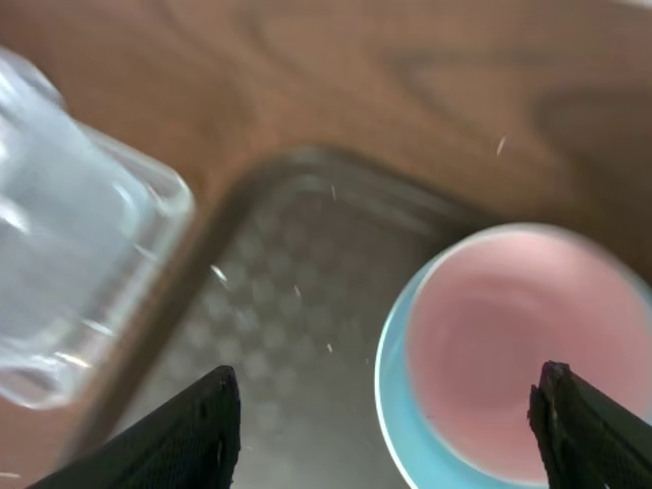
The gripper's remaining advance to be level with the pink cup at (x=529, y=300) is 9 cm.
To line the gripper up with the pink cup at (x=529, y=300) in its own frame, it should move 7 cm right and 3 cm down.
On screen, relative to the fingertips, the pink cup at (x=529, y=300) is higher.
